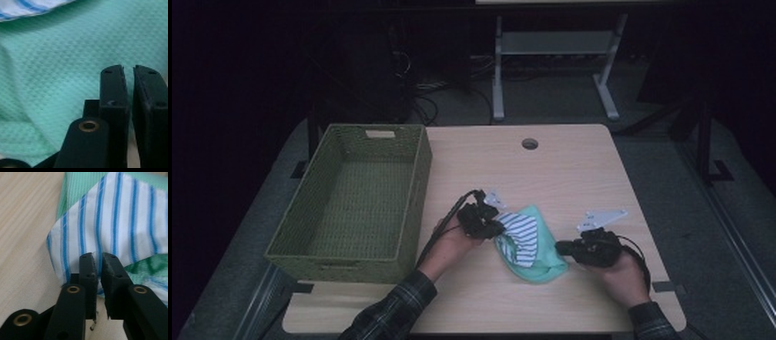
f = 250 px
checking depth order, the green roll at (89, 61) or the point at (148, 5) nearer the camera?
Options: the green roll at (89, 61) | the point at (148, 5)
the green roll at (89, 61)
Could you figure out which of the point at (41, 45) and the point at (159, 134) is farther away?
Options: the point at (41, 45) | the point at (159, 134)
the point at (41, 45)
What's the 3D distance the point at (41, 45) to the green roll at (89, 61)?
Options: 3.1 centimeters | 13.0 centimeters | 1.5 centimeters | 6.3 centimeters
3.1 centimeters
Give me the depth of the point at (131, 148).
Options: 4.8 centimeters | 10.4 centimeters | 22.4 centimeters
10.4 centimeters
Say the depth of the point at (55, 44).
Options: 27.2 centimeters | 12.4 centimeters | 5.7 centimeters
12.4 centimeters
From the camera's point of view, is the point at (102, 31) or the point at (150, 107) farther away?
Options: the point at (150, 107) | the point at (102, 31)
the point at (102, 31)
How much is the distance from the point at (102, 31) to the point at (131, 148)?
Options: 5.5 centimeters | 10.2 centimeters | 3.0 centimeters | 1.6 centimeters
5.5 centimeters
